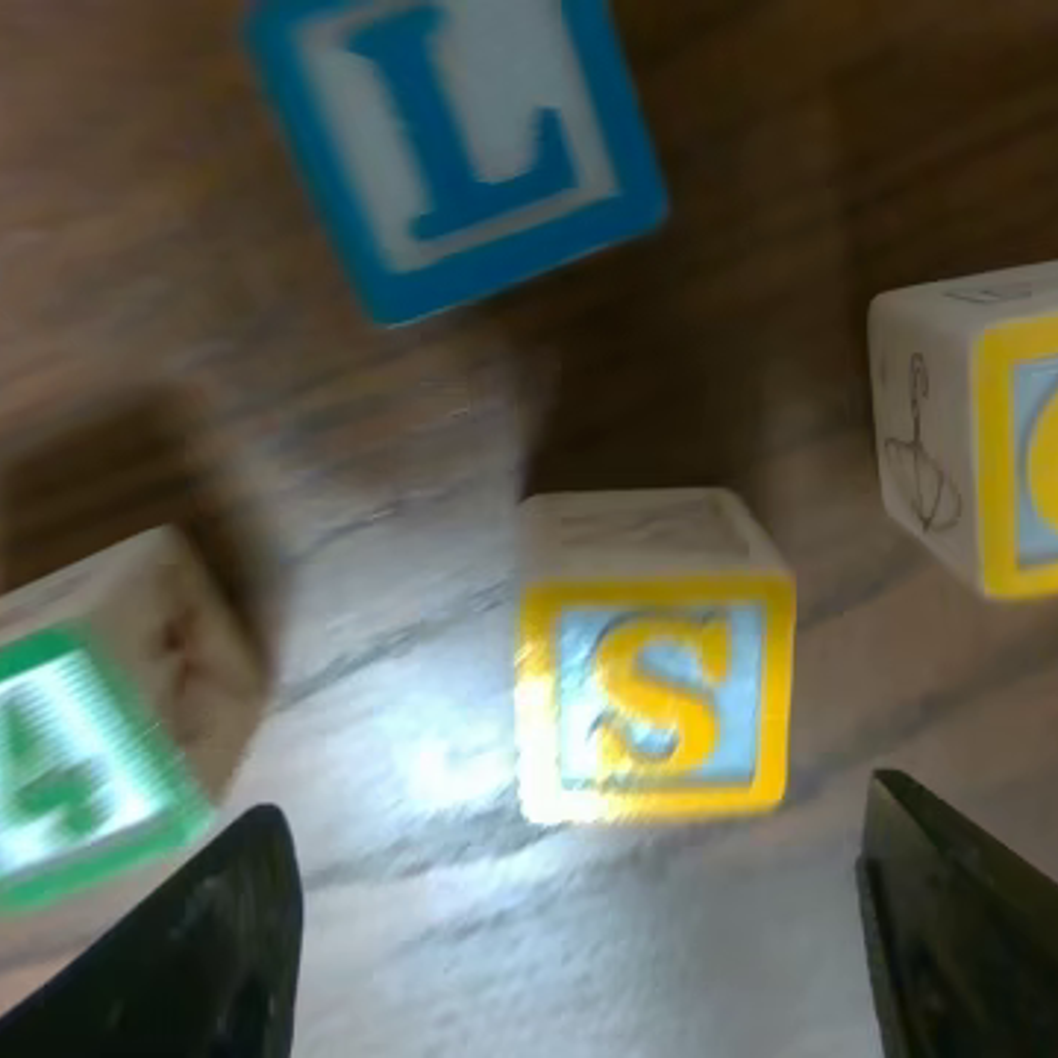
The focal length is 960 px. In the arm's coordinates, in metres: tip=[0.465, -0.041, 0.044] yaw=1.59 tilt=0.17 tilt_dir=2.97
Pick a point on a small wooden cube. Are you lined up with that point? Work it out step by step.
Small wooden cube: at (656, 636)
Spot straight below the gripper: (547, 799)
Offset right in the image ≈ 0.011 m
Offset up in the image ≈ 0.021 m
Image right, in the arm's axes = (cos(yaw), sin(yaw)) = (cos(1.59), sin(1.59)) = (-0.019, 1.000)
Image up, in the arm's axes = (-sin(yaw), cos(yaw)) = (-1.000, -0.019)
Move = offset right × image right + offset up × image up = 0.011 × (-0.019, 1.000) + 0.021 × (-1.000, -0.019) = (-0.021, 0.011) m
Target = tip + move = (0.465, -0.041) + (-0.021, 0.011) = (0.444, -0.030) m
Distance to move = √((-0.021)² + 0.011²) = 0.024 m
Lined up (within 0.02 m)? 0.024 ≥ 0.02, so no
